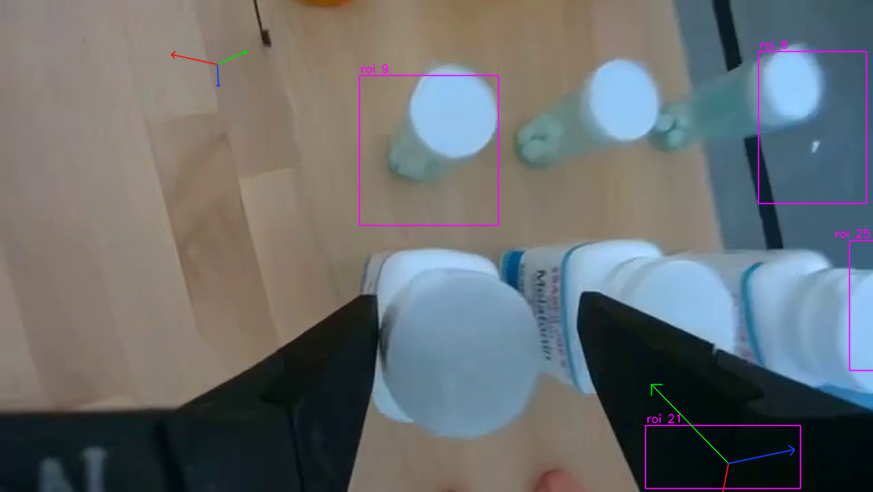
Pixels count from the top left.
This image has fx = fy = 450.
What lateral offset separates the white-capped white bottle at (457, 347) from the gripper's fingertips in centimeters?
left by 0.6 cm
